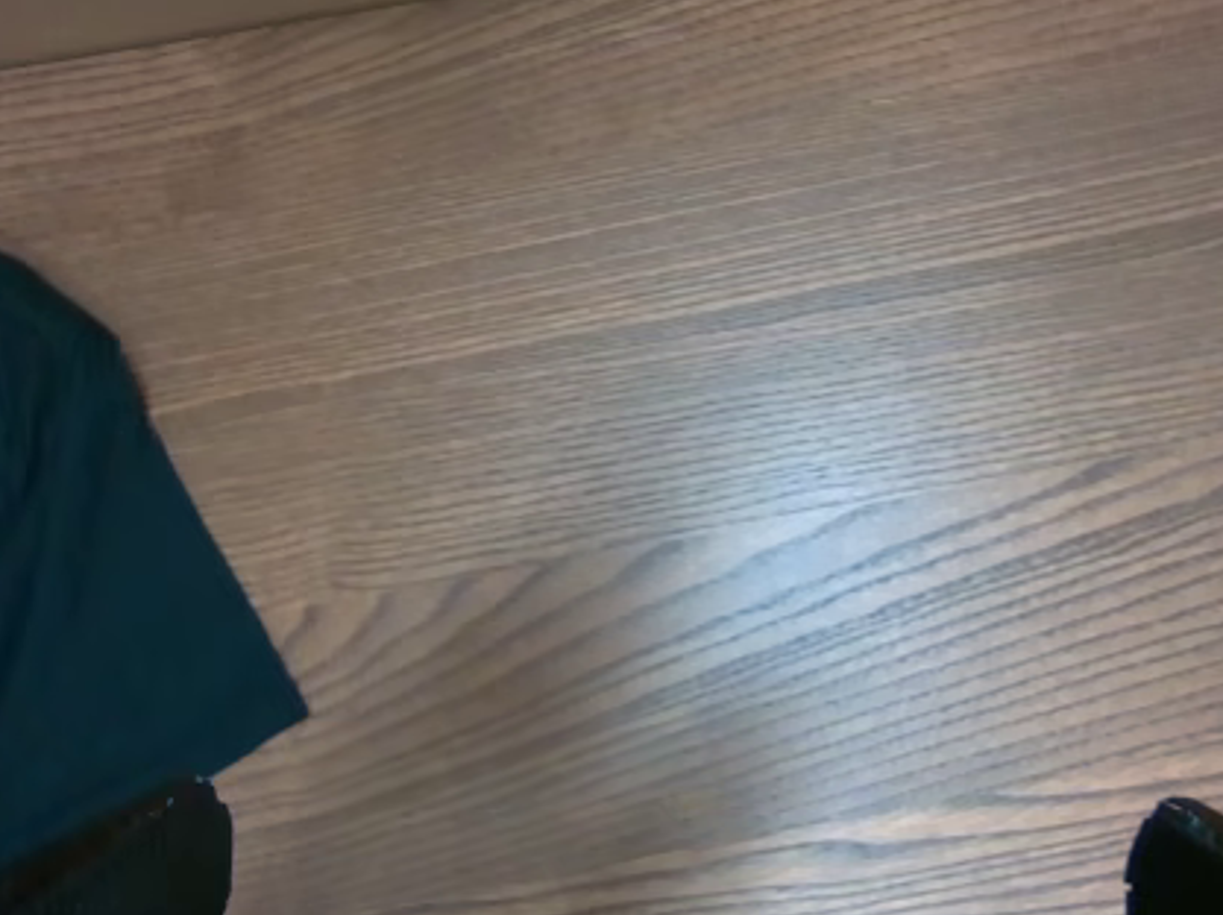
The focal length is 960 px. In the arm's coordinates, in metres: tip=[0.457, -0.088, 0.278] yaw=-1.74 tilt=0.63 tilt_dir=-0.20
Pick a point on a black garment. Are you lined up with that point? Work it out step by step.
Black garment: at (16, 667)
Spot straight below the gripper: (666, 705)
Offset right in the image: about -0.253 m
Offset up in the image: about 0.012 m
Image right, in the arm's axes = (cos(yaw), sin(yaw)) = (cos(-1.74), sin(-1.74)) = (-0.168, -0.986)
Image up, in the arm's axes = (-sin(yaw), cos(yaw)) = (0.986, -0.168)
Move = offset right * image right + offset up * image up = -0.253 * (-0.168, -0.986) + 0.012 * (0.986, -0.168) = (0.054, 0.247) m
Target = tip + move = (0.457, -0.088) + (0.054, 0.247) = (0.511, 0.159) m
Length of the move = sqrt(0.054^2 + 0.247^2) = 0.253 m
Lined up (within 0.02 m)? 0.253 >= 0.02, so no
